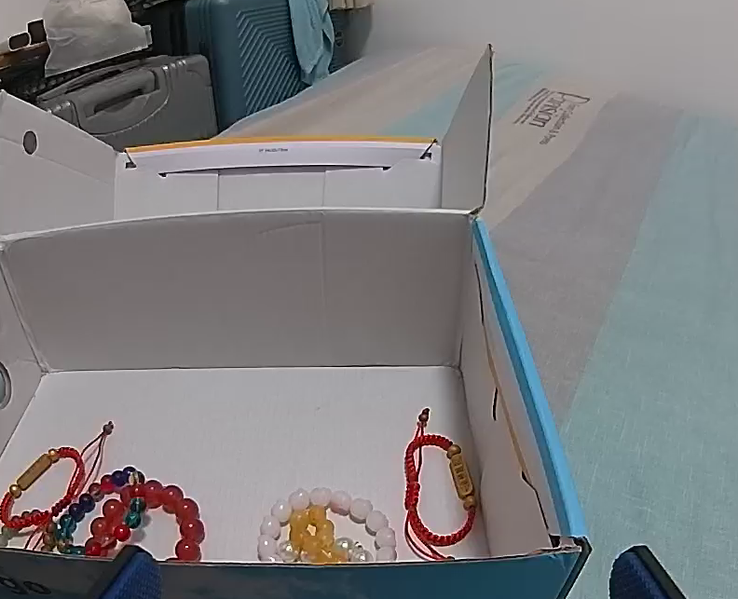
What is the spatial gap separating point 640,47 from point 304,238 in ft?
3.553

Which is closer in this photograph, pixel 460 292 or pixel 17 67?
pixel 460 292

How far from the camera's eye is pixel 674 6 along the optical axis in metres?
0.986

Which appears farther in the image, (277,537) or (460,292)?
(460,292)

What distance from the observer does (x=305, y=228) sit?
1.148 feet

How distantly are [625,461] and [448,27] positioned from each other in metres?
1.210

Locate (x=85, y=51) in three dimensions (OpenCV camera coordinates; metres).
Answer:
(-0.483, -0.446, 0.842)

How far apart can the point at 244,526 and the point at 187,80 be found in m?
0.903

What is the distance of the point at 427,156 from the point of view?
0.575 m

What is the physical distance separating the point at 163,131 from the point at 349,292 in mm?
745

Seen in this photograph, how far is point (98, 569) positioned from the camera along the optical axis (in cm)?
16.3

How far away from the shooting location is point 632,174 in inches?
31.02

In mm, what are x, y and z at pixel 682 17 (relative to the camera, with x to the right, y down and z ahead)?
(643, -633, 987)

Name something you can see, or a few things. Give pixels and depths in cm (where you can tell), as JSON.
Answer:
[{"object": "red bead bracelet", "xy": [175, 504]}, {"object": "multicoloured bead bracelet", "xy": [96, 503]}, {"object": "gold tube", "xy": [34, 470], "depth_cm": 31.5}, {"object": "white bead bracelet", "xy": [325, 523]}]

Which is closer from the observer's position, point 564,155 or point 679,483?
point 679,483

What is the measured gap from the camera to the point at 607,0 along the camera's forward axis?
41.62 inches

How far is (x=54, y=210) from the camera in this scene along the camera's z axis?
438 mm

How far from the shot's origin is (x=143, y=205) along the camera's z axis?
0.571 metres
